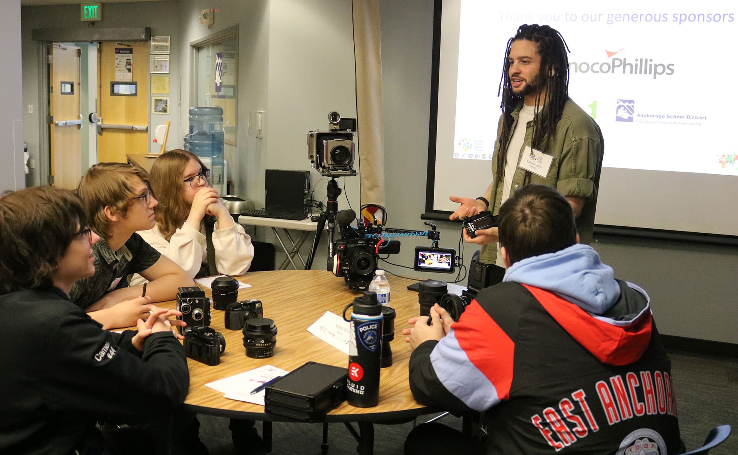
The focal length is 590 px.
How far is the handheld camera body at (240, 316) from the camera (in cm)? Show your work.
Edge pixels: (224, 314), (262, 314)
True size ≈ 12.3 cm
Size in pixels = 262 − 224 = 38 px
Depth = focal length × true size ÷ size in pixels = 590 × 12.3 ÷ 38 = 191.0 cm
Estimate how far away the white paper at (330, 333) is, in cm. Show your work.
Edge pixels: (307, 328), (348, 352)
True size ≈ 15.2 cm
Size in pixels = √((348 − 307)² + (352 − 328)²) = 48 px
Depth = focal length × true size ÷ size in pixels = 590 × 15.2 ÷ 48 = 186.8 cm
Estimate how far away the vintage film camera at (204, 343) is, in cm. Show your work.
Edge pixels: (183, 345), (225, 345)
True size ≈ 11.5 cm
Size in pixels = 225 − 183 = 42 px
Depth = focal length × true size ÷ size in pixels = 590 × 11.5 ÷ 42 = 161.5 cm
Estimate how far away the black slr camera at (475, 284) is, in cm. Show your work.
Edge pixels: (450, 316), (504, 268)
True size ≈ 23.1 cm
Size in pixels = √((504 − 450)² + (316 − 268)²) = 72 px
Depth = focal length × true size ÷ size in pixels = 590 × 23.1 ÷ 72 = 189.3 cm
